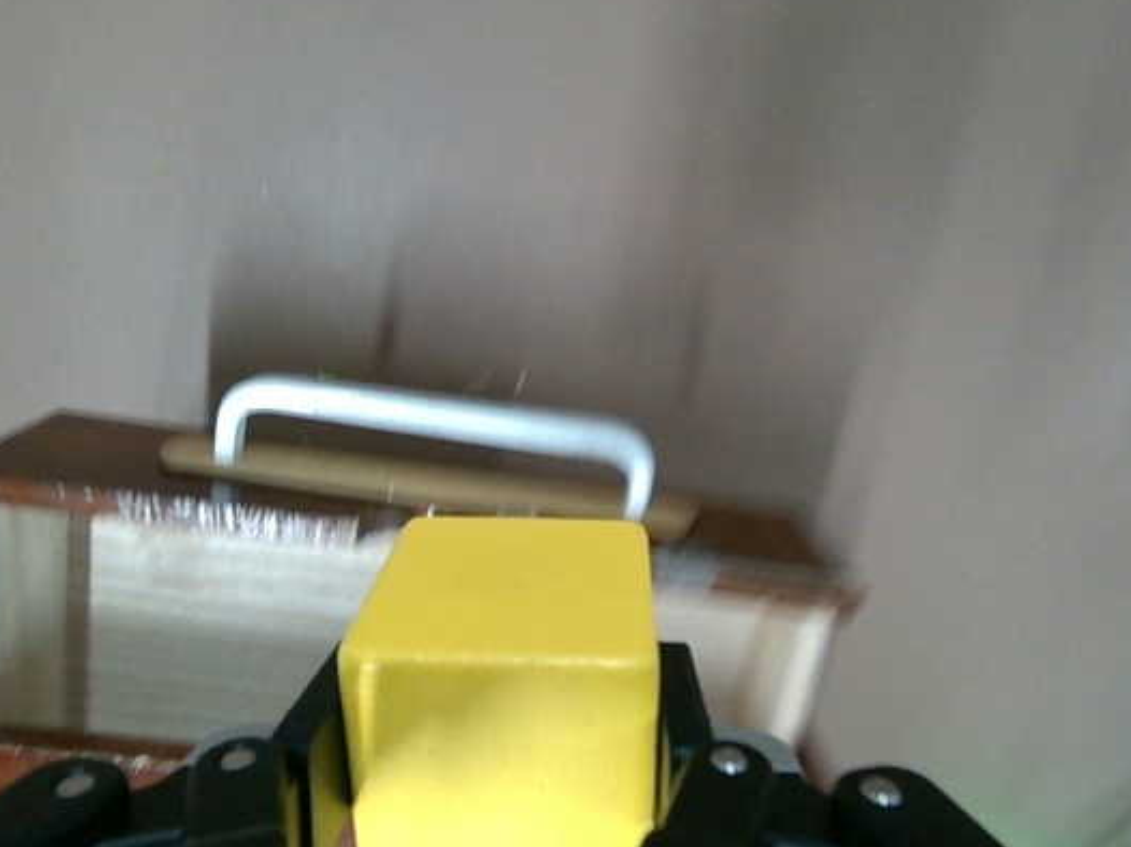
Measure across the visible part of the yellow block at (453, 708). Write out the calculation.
Real size ≈ 4.8 cm
Edges: (342, 708), (659, 708)
Size in the image = 659 - 342 = 317 px
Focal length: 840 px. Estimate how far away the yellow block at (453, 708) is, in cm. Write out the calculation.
Depth = focal length * real size / size in the image = 840 * 4.8 / 317 = 12.7 cm
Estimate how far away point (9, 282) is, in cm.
44.6
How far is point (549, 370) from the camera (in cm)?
46.9
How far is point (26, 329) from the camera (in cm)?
45.3
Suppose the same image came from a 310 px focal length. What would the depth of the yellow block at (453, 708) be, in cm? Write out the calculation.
Depth = focal length * real size / size in the image = 310 * 4.8 / 317 = 4.7 cm
